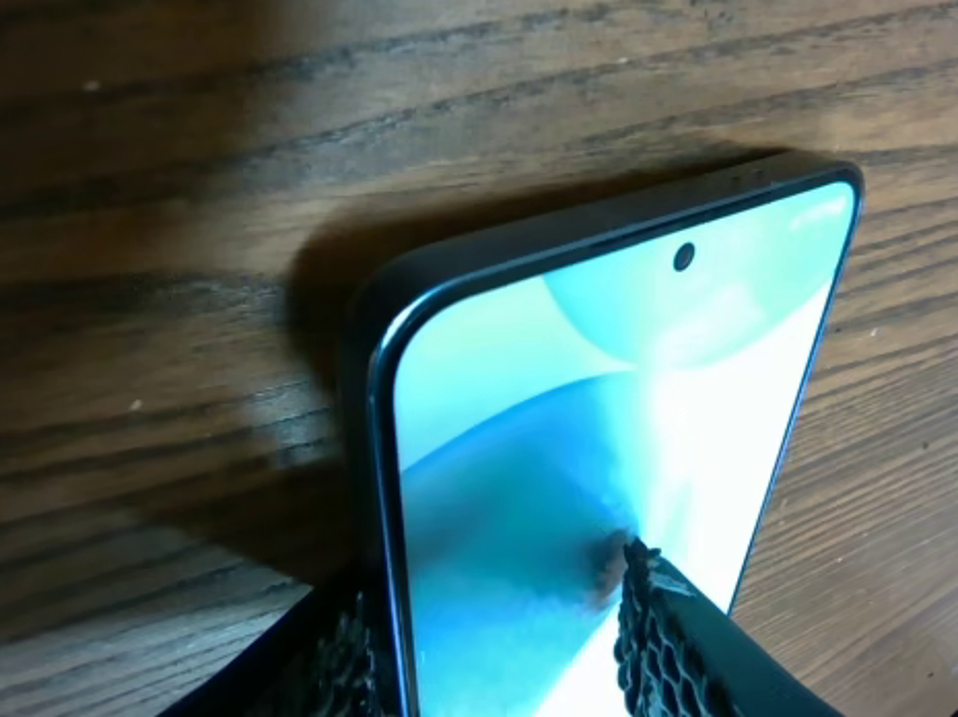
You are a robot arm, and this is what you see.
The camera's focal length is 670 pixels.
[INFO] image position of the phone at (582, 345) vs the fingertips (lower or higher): Higher.
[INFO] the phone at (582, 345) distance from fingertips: 0.040 m.
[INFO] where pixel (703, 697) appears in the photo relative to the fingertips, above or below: Below.
